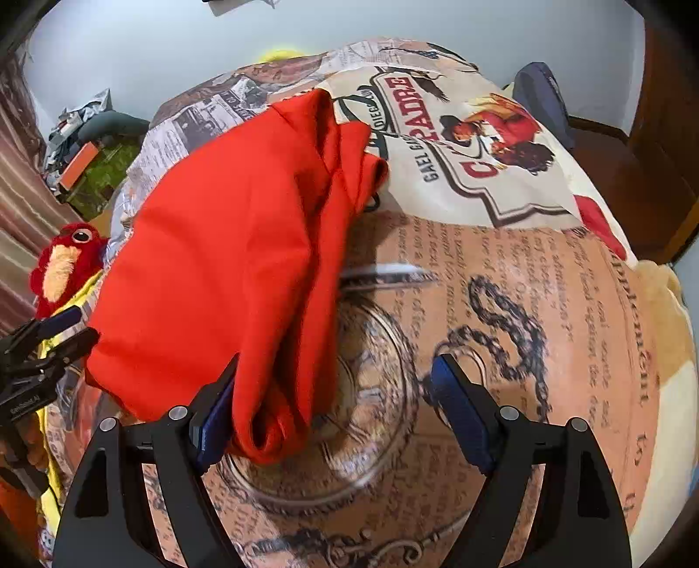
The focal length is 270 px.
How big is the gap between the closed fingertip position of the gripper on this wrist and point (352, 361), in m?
0.021

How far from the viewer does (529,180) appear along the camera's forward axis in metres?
0.236

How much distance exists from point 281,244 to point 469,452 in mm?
114

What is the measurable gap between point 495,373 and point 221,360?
154mm

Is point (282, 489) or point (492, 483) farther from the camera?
point (282, 489)

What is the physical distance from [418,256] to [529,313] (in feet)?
0.289

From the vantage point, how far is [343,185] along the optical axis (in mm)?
148

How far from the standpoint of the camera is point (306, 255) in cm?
12.0

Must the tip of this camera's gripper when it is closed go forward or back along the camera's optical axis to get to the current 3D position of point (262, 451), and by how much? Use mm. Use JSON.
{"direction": "back", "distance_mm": 43}

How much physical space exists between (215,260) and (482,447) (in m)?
0.150

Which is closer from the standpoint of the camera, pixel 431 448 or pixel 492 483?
pixel 492 483

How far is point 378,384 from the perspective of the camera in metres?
0.141

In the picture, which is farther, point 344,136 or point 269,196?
point 344,136

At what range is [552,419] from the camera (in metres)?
0.112

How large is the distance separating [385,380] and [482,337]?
0.067 m

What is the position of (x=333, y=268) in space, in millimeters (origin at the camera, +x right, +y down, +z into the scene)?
(-4, -10, 127)

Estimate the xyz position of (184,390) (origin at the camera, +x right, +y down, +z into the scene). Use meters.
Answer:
(-0.081, 0.052, 0.114)

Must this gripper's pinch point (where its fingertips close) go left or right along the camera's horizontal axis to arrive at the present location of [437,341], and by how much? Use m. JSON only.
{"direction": "right", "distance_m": 0.056}

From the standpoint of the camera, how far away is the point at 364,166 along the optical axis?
15.5 cm

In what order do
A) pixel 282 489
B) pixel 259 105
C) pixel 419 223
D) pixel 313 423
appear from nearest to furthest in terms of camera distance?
pixel 282 489 < pixel 313 423 < pixel 419 223 < pixel 259 105

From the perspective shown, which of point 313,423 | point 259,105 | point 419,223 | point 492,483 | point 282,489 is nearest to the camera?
point 492,483

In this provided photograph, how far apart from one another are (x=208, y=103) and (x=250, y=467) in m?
0.582

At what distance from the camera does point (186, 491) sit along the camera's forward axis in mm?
41

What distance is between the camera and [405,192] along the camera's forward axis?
204 mm

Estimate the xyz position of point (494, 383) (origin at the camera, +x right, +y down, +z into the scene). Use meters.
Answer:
(0.091, 0.057, 0.136)

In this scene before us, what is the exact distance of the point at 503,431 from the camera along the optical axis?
63 mm

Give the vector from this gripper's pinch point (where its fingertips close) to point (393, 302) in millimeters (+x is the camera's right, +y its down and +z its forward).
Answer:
(31, -28, 36)
